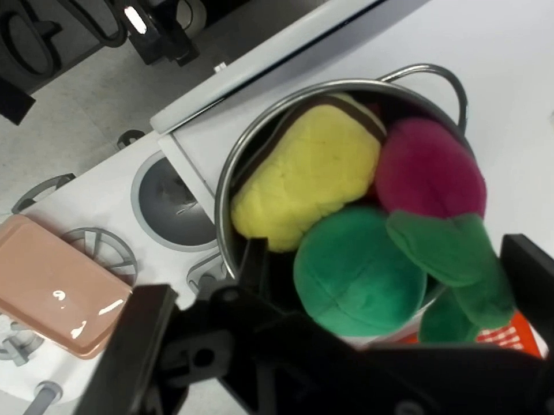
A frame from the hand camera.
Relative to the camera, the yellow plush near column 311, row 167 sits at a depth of 17.0 centimeters.
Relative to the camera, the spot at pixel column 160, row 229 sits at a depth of 65.4 centimeters.
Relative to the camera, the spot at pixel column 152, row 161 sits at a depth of 61.9 centimeters.
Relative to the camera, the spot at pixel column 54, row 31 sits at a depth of 33.6 centimeters.
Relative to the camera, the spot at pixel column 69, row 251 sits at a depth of 63.0 centimeters.
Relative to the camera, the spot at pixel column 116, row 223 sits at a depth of 64.4 centimeters.
